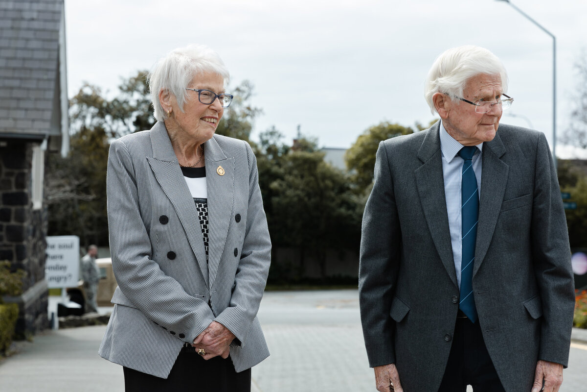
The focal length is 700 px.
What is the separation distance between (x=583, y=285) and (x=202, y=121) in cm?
1898

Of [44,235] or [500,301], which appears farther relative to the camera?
[44,235]

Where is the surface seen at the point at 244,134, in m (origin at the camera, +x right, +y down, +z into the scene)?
(-2.28, -2.84, 32.56)

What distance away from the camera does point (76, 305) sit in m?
17.2

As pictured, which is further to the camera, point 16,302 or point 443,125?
point 16,302

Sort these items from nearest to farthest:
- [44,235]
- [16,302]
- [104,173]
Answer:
[16,302]
[44,235]
[104,173]

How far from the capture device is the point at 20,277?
10.8m

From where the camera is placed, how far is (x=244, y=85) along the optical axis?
35.4 metres

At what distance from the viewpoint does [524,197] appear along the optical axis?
2834 millimetres

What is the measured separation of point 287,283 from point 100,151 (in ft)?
39.9

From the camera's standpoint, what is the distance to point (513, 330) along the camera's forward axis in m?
2.76

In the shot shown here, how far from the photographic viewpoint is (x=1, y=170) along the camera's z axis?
1147 cm

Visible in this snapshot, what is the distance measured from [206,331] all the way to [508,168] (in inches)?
54.5

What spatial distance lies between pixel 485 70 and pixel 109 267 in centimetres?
2096

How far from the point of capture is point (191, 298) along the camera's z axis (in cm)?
277

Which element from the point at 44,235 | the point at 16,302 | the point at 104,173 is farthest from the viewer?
the point at 104,173

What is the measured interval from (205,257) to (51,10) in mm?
11577

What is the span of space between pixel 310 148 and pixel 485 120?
37818mm

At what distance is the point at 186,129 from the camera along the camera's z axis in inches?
117

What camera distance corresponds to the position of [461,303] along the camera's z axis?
111 inches

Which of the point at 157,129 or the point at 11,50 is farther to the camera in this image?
the point at 11,50

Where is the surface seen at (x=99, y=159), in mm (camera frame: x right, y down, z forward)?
(-9929, -1866, 36000)

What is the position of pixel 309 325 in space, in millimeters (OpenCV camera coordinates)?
(369, 2905, 15852)
